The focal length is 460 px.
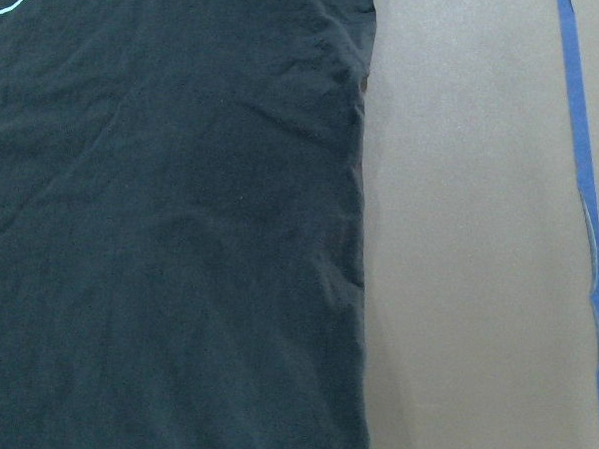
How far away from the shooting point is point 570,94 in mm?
282

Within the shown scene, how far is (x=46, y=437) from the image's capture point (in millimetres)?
272

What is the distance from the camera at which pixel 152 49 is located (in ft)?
1.082

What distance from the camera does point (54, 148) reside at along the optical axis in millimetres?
318

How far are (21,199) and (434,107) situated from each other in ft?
0.923

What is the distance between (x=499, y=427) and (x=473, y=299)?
0.220 feet

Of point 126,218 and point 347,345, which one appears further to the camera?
point 126,218

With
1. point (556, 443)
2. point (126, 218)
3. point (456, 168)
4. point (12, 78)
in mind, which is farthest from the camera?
point (12, 78)

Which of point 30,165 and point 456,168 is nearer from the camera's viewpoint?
point 456,168

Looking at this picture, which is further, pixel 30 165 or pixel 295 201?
pixel 30 165

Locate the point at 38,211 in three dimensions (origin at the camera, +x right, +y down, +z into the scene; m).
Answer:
(-0.175, -0.009, 0.310)

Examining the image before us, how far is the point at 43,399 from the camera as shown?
0.912ft

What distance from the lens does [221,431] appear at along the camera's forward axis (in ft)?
0.844

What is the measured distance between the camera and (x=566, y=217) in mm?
265

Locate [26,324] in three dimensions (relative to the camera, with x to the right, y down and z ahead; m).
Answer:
(-0.172, 0.063, 0.291)

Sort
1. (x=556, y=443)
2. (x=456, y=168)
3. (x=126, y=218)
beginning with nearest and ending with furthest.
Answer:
1. (x=556, y=443)
2. (x=456, y=168)
3. (x=126, y=218)

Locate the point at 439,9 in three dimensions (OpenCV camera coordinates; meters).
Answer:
(0.095, -0.145, 0.309)

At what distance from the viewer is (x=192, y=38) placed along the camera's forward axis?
0.330 metres

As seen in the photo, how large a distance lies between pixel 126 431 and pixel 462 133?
26.8cm

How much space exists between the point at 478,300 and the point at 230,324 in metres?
0.143

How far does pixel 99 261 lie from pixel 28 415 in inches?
3.87

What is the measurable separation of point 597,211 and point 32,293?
347 mm

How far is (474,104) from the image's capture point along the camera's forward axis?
289mm
